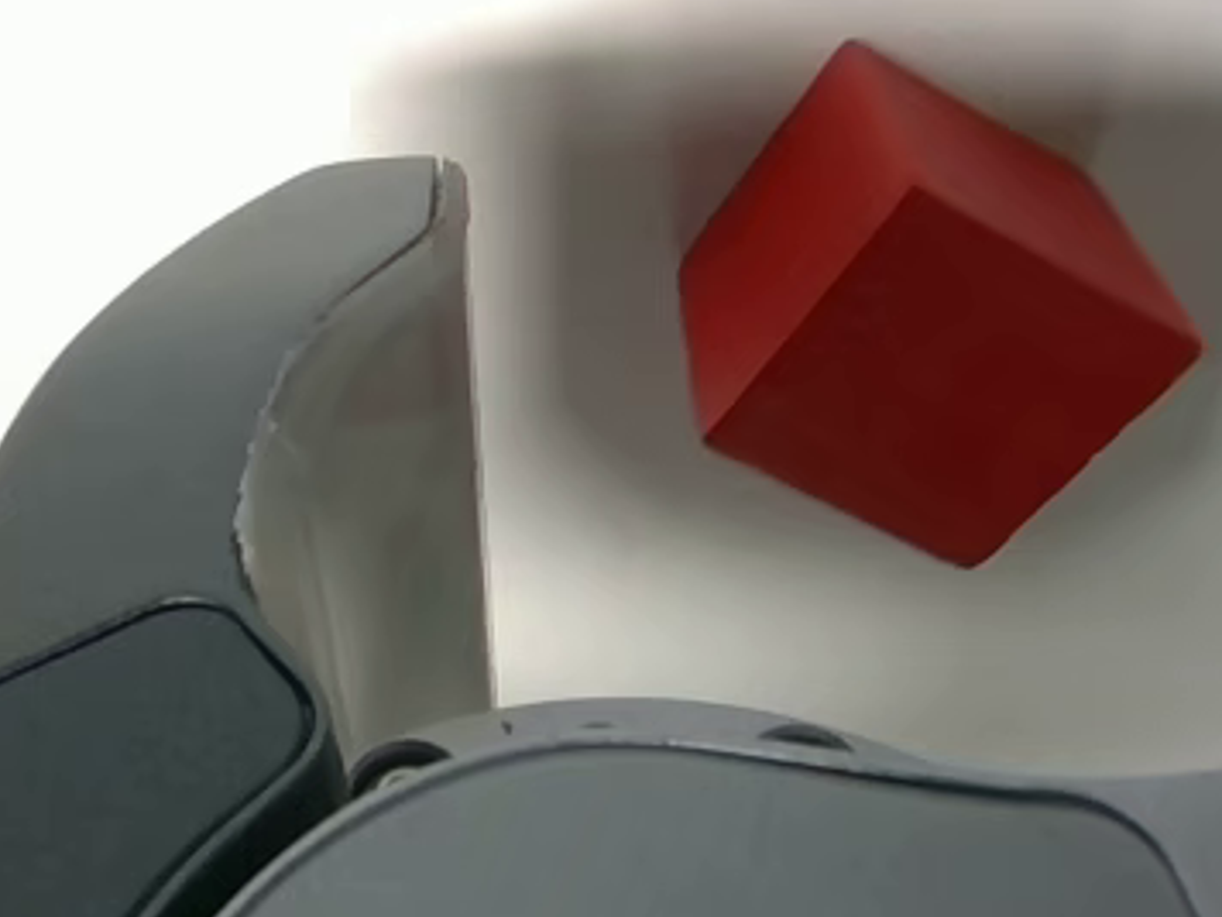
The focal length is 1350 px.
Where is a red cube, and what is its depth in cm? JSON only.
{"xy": [931, 307], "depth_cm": 14.5}
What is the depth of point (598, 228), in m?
0.19
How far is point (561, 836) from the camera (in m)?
0.06
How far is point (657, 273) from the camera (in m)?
0.19
